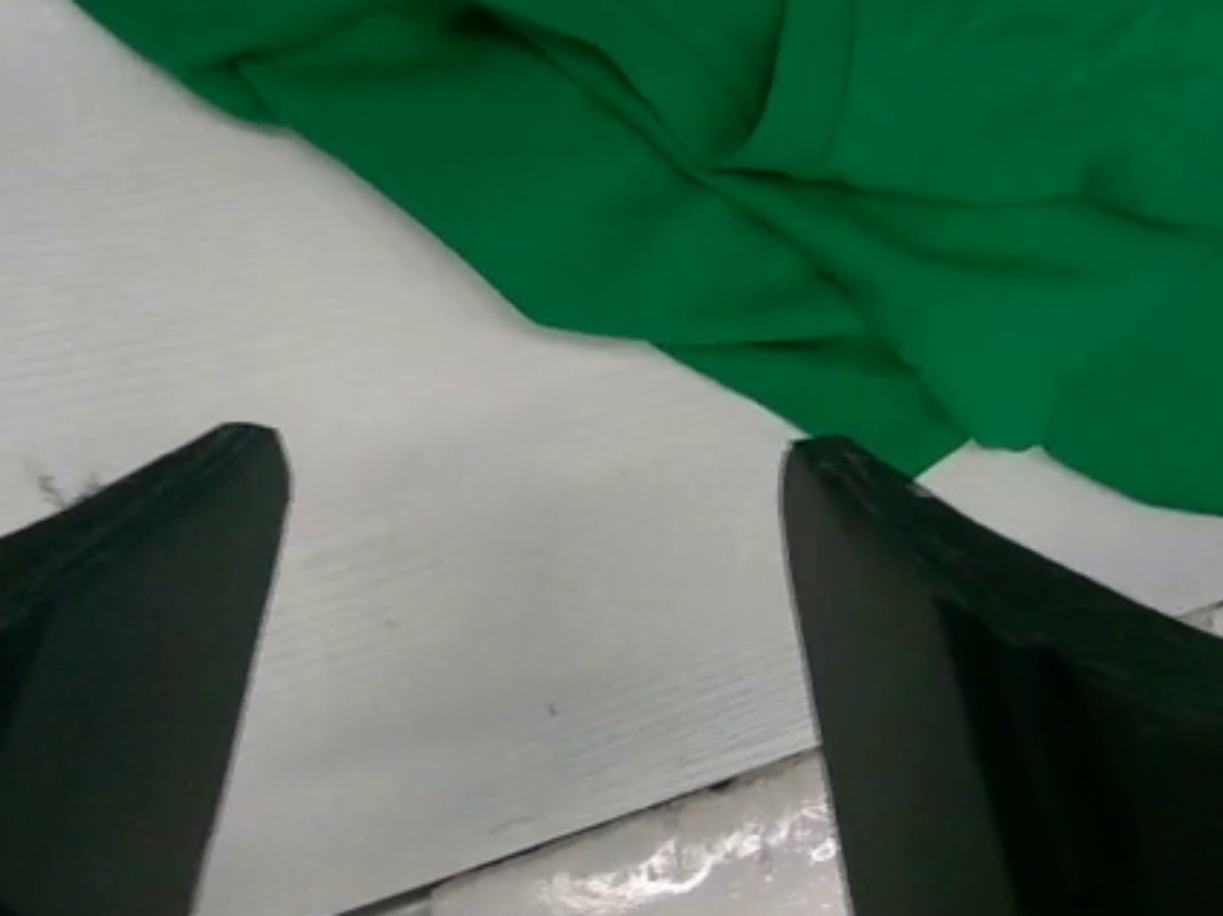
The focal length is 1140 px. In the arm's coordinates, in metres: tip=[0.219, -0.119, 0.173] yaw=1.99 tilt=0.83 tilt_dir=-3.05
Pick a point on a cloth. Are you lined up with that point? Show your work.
Cloth: pixel (874, 88)
Going straight down, the gripper lands at: (350, 328)
Error right in the image ≈ 0.116 m
Error up in the image ≈ 0.061 m
Image right, in the arm's axes = (cos(yaw), sin(yaw)) = (cos(1.99), sin(1.99)) = (-0.407, 0.913)
Image up, in the arm's axes = (-sin(yaw), cos(yaw)) = (-0.913, -0.407)
Move = error right × image right + error up × image up = 0.116 × (-0.407, 0.913) + 0.061 × (-0.913, -0.407) = (-0.103, 0.081) m
Target = tip + move = (0.219, -0.119) + (-0.103, 0.081) = (0.116, -0.038) m
Length of the move = √((-0.103)² + 0.081²) = 0.131 m
Lined up (within 0.02 m)? 0.131 ≥ 0.02, so no
